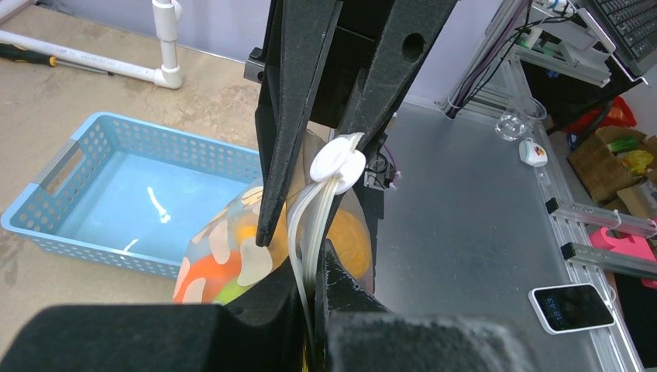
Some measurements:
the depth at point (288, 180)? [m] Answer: 0.117 metres
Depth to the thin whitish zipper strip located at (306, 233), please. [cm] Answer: 10.9 centimetres
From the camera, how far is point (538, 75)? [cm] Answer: 127.9 centimetres
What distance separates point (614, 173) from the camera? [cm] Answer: 205.4 centimetres
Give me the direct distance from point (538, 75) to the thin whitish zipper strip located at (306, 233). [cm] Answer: 149.0 centimetres
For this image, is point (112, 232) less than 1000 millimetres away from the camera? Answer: Yes
